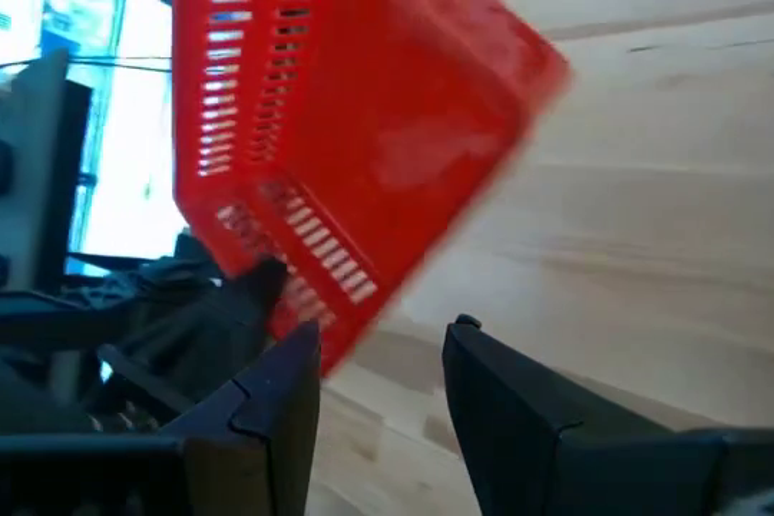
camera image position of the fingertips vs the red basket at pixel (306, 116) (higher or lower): lower
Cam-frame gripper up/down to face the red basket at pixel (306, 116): up
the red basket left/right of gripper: left
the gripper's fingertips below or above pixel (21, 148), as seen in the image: below
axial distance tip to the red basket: 13 centimetres
